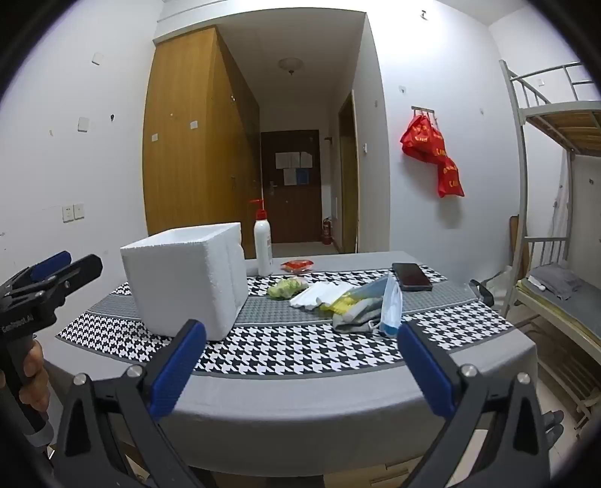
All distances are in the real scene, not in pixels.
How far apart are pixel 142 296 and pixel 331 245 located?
3.67m

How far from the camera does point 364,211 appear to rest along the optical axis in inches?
81.26

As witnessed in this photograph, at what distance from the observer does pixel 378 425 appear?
0.650 feet

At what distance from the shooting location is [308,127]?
365.0 centimetres

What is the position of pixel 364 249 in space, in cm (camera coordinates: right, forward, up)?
(60.4, 214.6, 5.5)

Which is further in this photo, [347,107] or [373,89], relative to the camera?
[347,107]

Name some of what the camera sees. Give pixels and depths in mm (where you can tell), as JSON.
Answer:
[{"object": "dark phone", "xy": [412, 276], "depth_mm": 517}, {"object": "white foam box", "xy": [188, 277], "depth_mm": 299}, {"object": "blue face mask", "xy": [390, 304], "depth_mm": 341}, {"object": "white folded cloth", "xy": [319, 294]}, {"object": "table", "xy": [338, 398], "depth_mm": 222}]

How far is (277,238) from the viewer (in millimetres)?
4196

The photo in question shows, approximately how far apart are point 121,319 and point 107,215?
118.2 centimetres

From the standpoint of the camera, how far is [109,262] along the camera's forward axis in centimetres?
110.9

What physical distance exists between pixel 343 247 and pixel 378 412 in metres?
3.01

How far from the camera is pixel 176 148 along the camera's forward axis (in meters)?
1.40

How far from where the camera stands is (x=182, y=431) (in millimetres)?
192

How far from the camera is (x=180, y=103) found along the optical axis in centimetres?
129.7

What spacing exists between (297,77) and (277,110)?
3.799ft

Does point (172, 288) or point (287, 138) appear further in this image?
point (287, 138)

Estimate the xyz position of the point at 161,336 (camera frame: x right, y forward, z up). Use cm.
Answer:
(-24.7, 33.6, -14.3)

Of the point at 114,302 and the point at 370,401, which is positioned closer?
the point at 370,401
